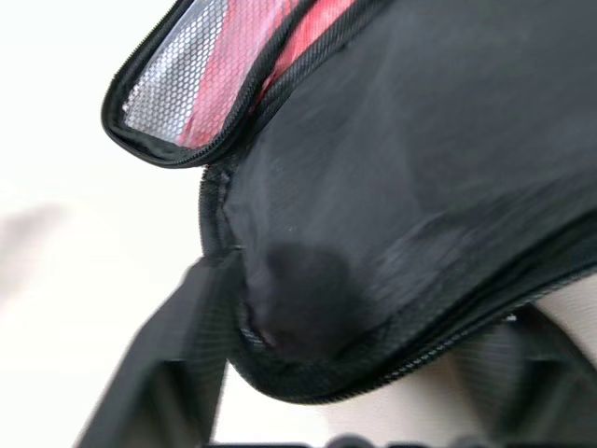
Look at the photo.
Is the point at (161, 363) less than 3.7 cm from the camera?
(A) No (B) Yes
A
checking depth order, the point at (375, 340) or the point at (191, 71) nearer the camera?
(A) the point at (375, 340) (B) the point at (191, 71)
A
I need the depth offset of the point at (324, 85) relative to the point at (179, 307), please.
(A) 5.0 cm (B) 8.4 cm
A
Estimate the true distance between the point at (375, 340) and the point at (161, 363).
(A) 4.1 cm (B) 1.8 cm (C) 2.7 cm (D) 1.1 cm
A
